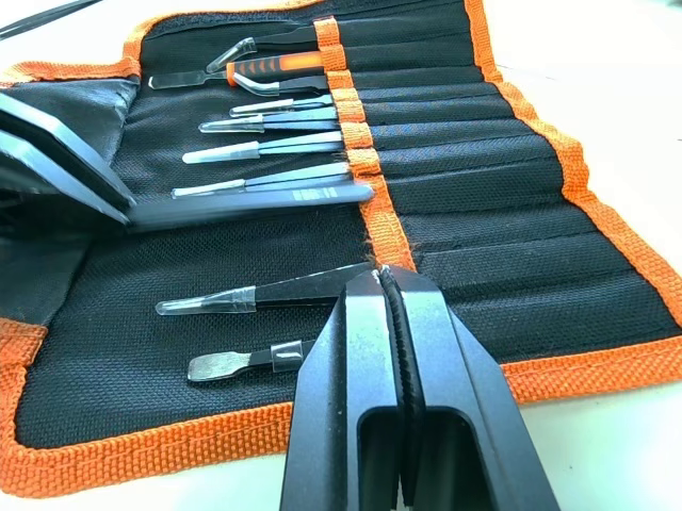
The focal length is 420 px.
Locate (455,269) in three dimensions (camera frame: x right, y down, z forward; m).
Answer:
(0.029, 0.004, 0.108)

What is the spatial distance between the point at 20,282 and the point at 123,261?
25 millimetres

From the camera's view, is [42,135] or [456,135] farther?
[456,135]

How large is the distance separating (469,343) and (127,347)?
3.15 inches

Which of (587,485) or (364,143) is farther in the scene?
(364,143)

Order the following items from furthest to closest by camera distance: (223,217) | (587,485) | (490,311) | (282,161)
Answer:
(282,161)
(223,217)
(490,311)
(587,485)

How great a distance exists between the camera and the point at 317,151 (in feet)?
0.483

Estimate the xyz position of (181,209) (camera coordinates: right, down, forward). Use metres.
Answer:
(-0.048, -0.013, 0.124)

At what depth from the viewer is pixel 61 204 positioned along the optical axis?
0.108 metres

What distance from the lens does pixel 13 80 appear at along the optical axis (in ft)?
0.556

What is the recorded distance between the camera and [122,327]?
10.3cm

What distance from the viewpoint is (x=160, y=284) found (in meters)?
0.111

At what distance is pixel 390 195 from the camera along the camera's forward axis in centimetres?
13.0

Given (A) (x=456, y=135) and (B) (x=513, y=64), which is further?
(B) (x=513, y=64)

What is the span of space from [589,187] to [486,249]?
0.144ft

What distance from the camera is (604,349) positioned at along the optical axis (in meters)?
0.096

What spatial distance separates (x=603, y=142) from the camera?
0.457ft

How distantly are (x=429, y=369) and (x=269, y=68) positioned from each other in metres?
0.158

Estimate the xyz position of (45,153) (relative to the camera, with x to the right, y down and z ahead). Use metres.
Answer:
(-0.083, -0.028, 0.114)

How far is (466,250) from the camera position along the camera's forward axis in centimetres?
11.2

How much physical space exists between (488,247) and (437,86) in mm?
87

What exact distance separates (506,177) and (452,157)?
0.018 meters

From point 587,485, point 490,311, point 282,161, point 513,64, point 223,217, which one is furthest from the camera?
point 513,64
